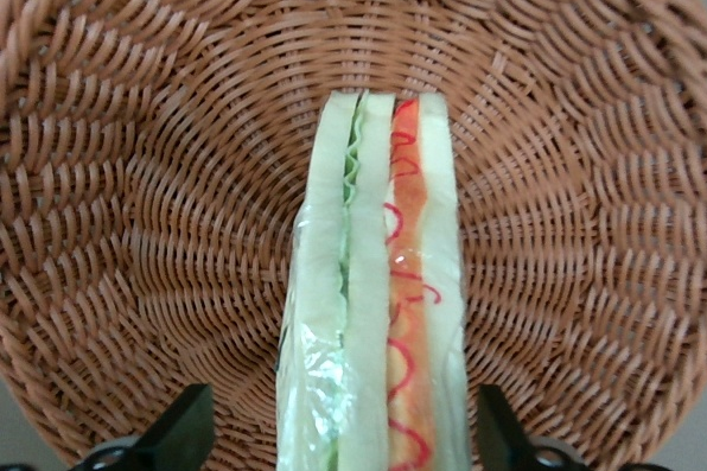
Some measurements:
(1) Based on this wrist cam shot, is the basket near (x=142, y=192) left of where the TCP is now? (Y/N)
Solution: Y.
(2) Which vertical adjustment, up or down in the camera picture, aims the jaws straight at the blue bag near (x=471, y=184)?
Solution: Not visible.
